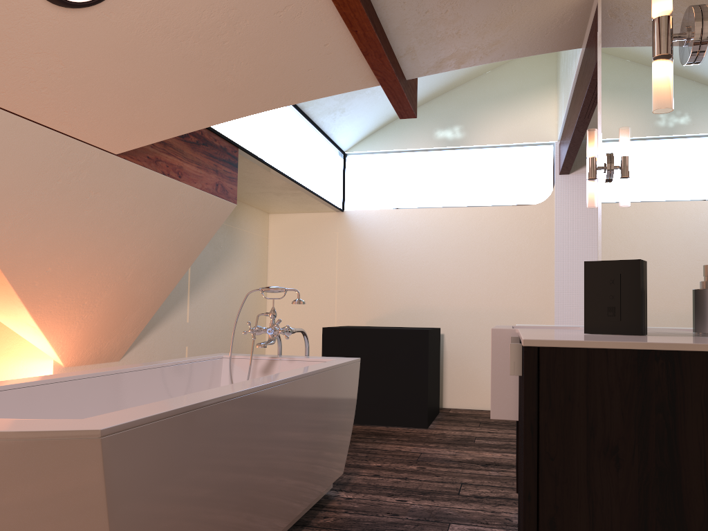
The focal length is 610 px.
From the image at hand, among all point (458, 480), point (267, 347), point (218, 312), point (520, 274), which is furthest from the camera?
point (267, 347)

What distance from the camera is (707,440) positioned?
0.92 metres

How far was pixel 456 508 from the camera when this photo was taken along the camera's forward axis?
2831 millimetres

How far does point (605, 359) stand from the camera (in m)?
0.96

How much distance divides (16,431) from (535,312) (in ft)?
16.6

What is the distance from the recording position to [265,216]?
627 centimetres

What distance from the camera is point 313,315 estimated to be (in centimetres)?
619

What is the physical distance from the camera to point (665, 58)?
1.35 m

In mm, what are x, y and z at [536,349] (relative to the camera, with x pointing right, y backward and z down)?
(294, -989, 96)

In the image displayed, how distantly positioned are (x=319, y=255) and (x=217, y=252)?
125 cm

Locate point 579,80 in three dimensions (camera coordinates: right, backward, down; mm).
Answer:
(1473, -4011, -1371)

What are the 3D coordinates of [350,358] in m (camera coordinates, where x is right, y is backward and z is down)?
(-0.02, -3.15, 0.35)

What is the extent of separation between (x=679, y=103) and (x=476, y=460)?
8.99 ft

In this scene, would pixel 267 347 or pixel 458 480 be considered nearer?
pixel 458 480

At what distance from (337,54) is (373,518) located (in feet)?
6.74

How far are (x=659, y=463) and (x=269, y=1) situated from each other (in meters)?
1.98

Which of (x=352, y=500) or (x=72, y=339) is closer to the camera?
(x=352, y=500)

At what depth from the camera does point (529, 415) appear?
0.99 m

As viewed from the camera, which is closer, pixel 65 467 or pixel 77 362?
pixel 65 467

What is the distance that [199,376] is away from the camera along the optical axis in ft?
9.81

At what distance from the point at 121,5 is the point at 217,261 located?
11.3ft

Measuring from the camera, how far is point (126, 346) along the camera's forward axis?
3.90 meters

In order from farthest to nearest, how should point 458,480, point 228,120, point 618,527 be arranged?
point 458,480 → point 228,120 → point 618,527
